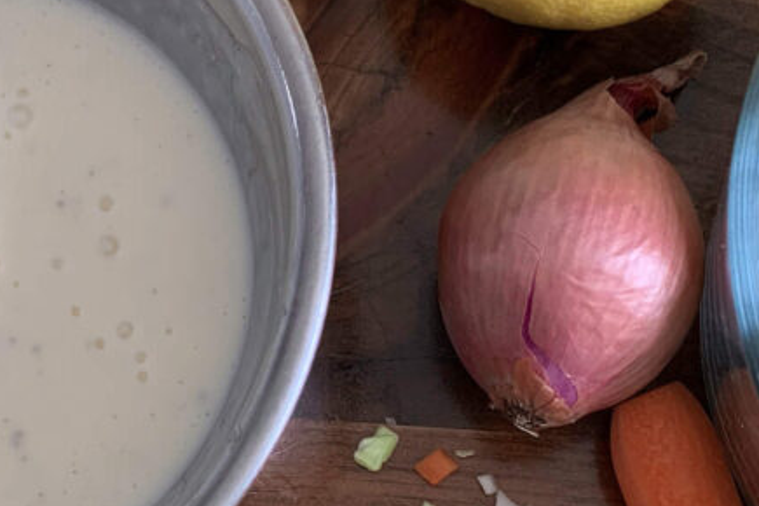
For this image, determine the depth of the shallot at [574, 253]. Tell me briefly.
=> 440 mm.
What's the camera's distance to the surface at [665, 81]? Answer in a sentence.
=> It's 465 mm away.
What's the distance to the surface at [475, 431] from the camera position? Answer in a sentence.
=> That's 473 mm.
From the camera, how far is the surface at [498, 348]? Tell me briefly.
=> Approximately 449 mm.
Taking depth into account, what's the distance between the surface at [665, 81] and the shallot at [574, 253]? Tell me briefly.
=> approx 53 mm
